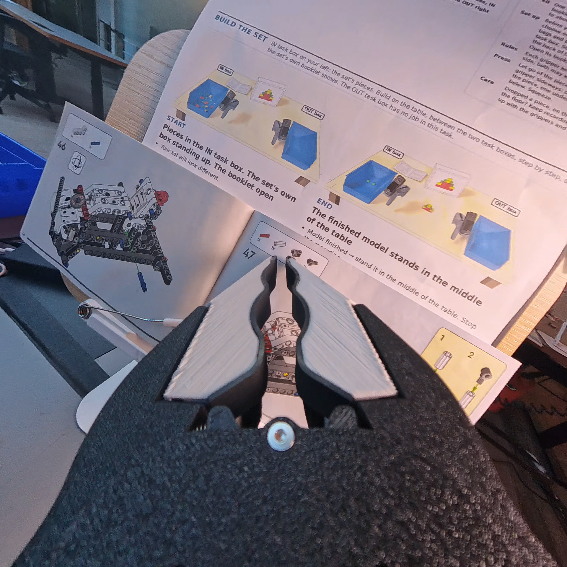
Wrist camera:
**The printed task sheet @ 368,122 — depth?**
about 0.155 metres

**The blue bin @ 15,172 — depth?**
about 0.402 metres

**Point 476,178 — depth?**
about 0.144 metres

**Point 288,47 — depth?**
about 0.164 metres

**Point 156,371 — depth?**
about 0.070 metres

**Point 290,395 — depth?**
about 0.164 metres

